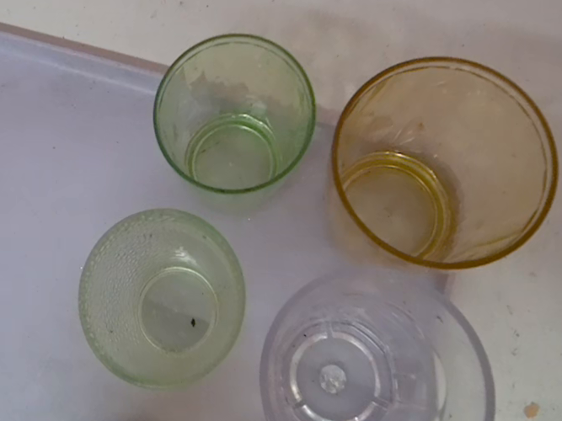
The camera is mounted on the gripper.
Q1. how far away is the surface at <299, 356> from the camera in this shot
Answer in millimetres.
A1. 314 mm.

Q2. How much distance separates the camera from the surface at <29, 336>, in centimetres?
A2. 30.6 cm.

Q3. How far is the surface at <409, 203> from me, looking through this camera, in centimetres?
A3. 34.0 cm.

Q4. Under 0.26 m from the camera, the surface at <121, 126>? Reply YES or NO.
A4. NO.

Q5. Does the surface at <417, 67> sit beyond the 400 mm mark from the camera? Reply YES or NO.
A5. NO.

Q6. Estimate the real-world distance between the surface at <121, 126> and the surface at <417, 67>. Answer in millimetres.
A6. 171 mm.

